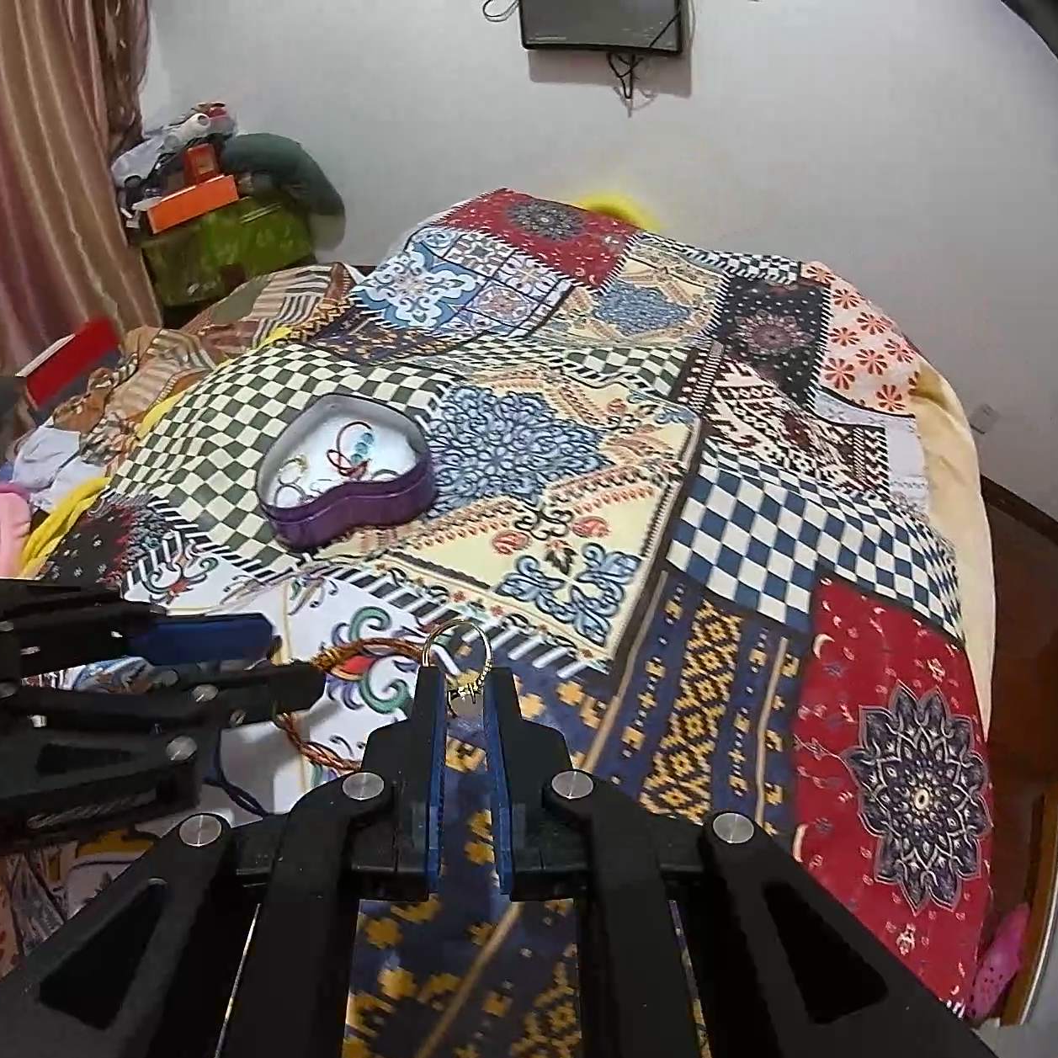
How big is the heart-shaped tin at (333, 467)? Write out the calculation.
Physical span ~ 10.1 cm
Edge pixels: (255, 491), (426, 441)
Apparent span = sqrt((426 - 255)**2 + (491 - 441)**2) = 178 px
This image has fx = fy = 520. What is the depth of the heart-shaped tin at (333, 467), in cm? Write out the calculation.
Distance from the camera = focal length * physical span / apparent span = 520 * 10.1 / 178 = 29.5 cm
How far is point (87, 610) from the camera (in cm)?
15.5
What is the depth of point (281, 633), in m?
0.211
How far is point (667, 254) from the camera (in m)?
0.583
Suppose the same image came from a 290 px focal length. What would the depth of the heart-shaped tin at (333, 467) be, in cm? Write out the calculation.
Distance from the camera = focal length * physical span / apparent span = 290 * 10.1 / 178 = 16.5 cm
